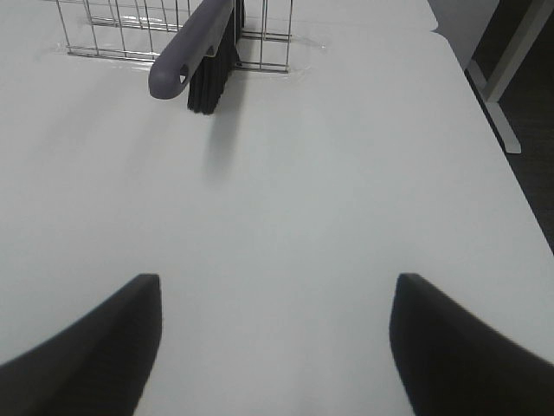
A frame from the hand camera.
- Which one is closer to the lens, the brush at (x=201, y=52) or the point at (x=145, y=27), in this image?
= brush at (x=201, y=52)
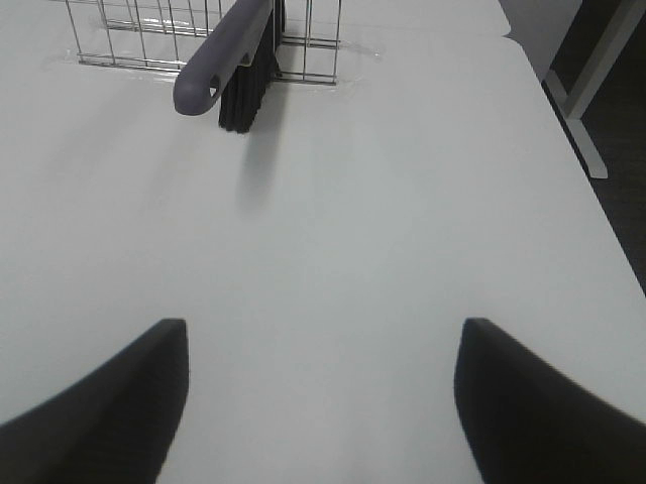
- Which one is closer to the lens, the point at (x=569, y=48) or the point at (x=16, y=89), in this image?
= point at (x=16, y=89)
